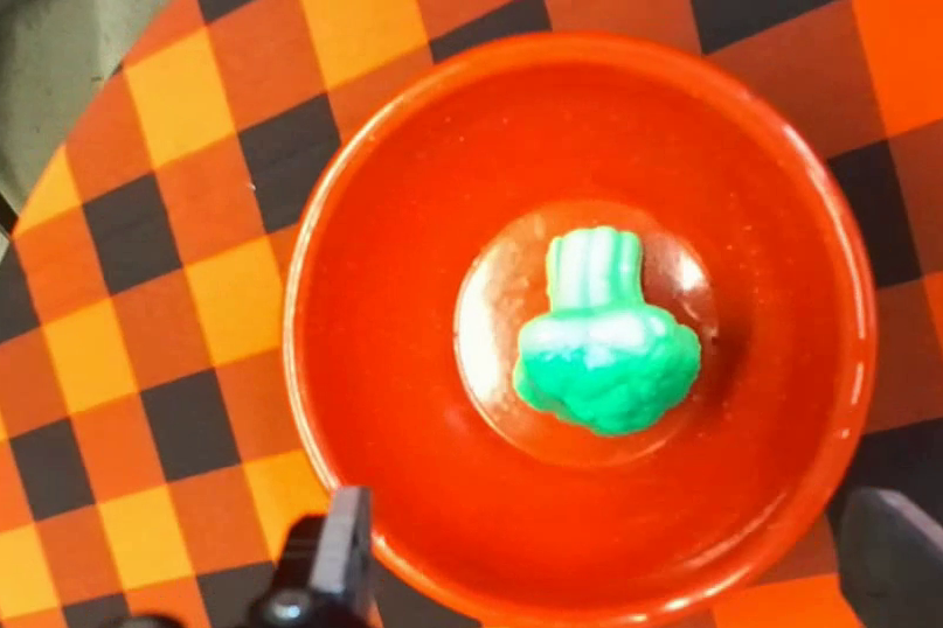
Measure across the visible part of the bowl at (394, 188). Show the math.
True size ≈ 16.1 cm
Edges: (411, 84), (751, 579)
Apparent size = √((751 - 411)² + (579 - 84)²) = 601 px
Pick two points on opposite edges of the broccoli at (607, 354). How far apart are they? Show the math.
True size ≈ 5.2 cm
Edges: (582, 426), (642, 257)
Apparent size = √((642 - 582)² + (426 - 257)²) = 179 px
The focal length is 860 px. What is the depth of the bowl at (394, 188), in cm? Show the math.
Distance = focal length × true size / apparent size = 860 × 16.1 / 601 = 23.0 cm
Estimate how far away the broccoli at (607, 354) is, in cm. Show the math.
Distance = focal length × true size / apparent size = 860 × 5.2 / 179 = 25.0 cm
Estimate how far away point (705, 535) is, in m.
0.252
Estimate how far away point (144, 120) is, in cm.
33.9
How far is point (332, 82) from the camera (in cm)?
30.4
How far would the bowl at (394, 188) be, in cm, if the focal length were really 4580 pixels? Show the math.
Distance = focal length × true size / apparent size = 4580 × 16.1 / 601 = 122.7 cm
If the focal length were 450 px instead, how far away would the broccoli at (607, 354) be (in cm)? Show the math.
Distance = focal length × true size / apparent size = 450 × 5.2 / 179 = 13.1 cm
